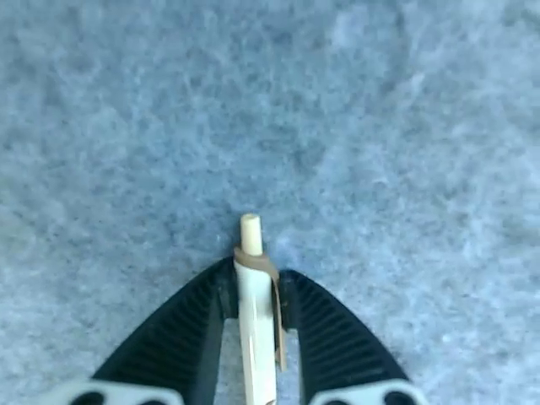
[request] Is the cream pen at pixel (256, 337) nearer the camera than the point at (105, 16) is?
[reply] No.
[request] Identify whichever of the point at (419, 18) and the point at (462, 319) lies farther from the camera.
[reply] point at (462, 319)
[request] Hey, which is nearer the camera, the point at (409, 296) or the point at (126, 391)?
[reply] point at (126, 391)
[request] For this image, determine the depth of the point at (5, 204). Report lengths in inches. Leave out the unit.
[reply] 4.3
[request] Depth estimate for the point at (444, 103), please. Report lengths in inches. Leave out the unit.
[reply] 3.8
